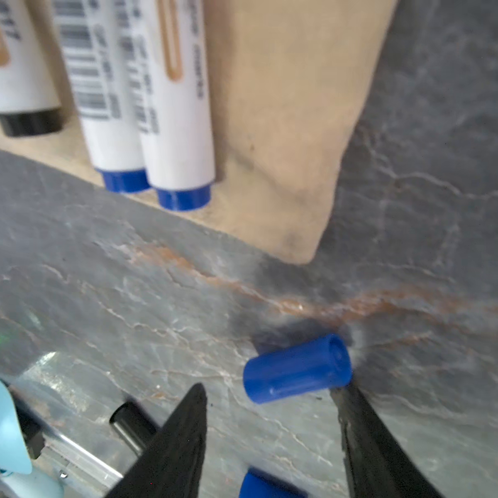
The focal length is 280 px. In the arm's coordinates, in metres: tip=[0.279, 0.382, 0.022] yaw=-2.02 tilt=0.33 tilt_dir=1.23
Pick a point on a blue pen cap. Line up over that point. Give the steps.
Blue pen cap: at (296, 368)
Going straight down, the gripper lands at: (270, 399)
Offset right in the image ≈ 0.008 m
Offset up in the image ≈ 0.018 m
Image right, in the arm's axes = (cos(yaw), sin(yaw)) = (cos(-2.02), sin(-2.02)) = (-0.434, -0.901)
Image up, in the arm's axes = (-sin(yaw), cos(yaw)) = (0.901, -0.434)
Move = offset right × image right + offset up × image up = 0.008 × (-0.434, -0.901) + 0.018 × (0.901, -0.434) = (0.013, -0.015) m
Target = tip + move = (0.279, 0.382) + (0.013, -0.015) = (0.292, 0.367) m
Length of the move = √(0.013² + (-0.015)²) = 0.01985 m
Lined up to begin with (within 0.02 m)? 0.01985 < 0.02, so yes
